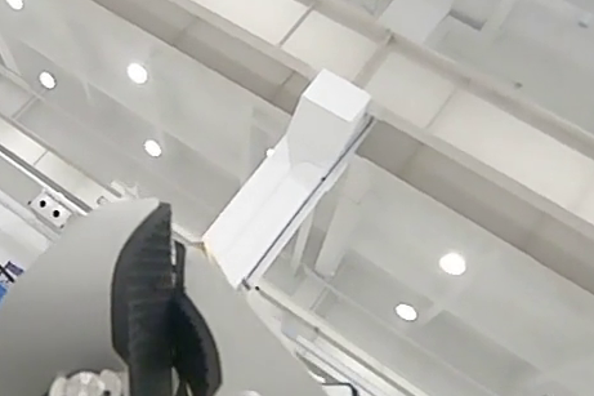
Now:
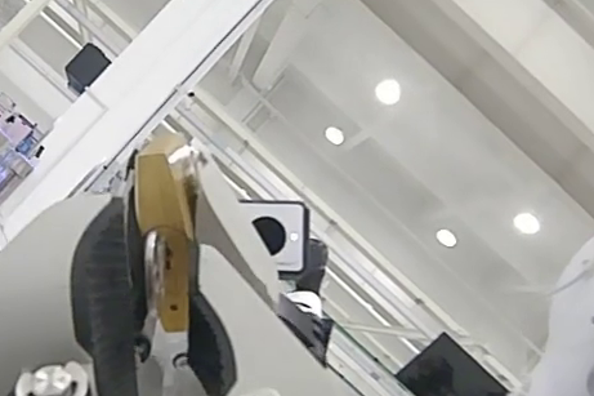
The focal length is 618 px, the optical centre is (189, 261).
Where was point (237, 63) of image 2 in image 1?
[298, 255]
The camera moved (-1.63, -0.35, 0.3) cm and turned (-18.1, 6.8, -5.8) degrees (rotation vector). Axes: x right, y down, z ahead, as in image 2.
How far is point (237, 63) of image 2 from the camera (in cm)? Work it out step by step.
Match in image 1: (298, 255)
Lens distortion: small
With the camera's turn undone = (298, 255) rotated by (18.1, -6.8, 5.8) degrees = (237, 62)
Shift in y = 62 − 63 = -1 px, too small to triangulate
Depth by eye ≈ 886.7 cm
